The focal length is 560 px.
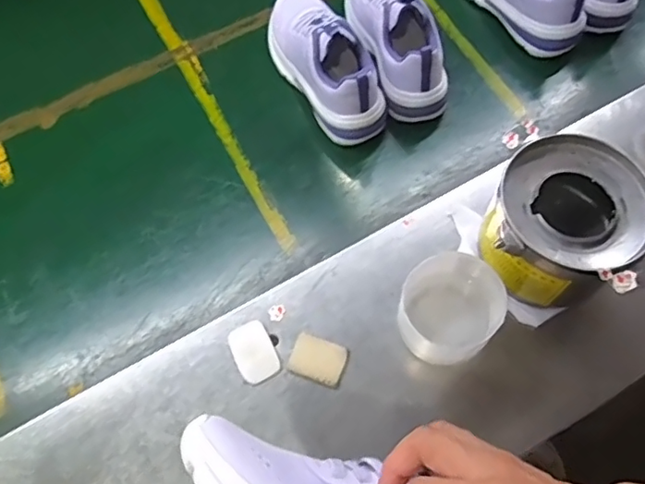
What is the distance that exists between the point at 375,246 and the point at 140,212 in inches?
11.34

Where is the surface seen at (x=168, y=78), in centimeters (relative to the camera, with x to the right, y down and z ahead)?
(-20.6, -21.9, 75.4)

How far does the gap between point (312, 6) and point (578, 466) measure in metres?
1.030

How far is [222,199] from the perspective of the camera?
2.208 feet

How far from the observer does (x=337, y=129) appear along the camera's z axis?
0.671 meters

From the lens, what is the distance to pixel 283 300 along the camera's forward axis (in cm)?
58.5

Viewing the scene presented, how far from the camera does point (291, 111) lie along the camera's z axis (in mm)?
712

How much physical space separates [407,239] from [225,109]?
11.89 inches

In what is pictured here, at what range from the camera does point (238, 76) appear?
74.4 cm

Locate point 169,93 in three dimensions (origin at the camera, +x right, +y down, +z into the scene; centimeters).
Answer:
(-20.2, -19.7, 74.5)

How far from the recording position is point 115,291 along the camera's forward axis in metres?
0.632

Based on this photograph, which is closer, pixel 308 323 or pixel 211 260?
pixel 308 323

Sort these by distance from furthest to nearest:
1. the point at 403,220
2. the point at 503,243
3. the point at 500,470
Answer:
the point at 403,220
the point at 503,243
the point at 500,470

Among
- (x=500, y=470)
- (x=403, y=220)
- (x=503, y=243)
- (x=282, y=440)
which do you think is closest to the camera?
(x=500, y=470)

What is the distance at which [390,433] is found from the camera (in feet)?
1.772

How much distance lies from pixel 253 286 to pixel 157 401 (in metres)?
0.154

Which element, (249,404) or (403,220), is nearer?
(249,404)

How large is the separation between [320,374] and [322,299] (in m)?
0.076

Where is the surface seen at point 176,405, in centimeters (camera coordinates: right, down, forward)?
(-14.2, 16.0, 55.2)

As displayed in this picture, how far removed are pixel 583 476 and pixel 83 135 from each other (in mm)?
1123

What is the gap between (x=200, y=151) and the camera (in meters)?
0.708

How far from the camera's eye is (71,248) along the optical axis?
66.1 centimetres

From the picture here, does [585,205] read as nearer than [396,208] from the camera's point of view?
Yes
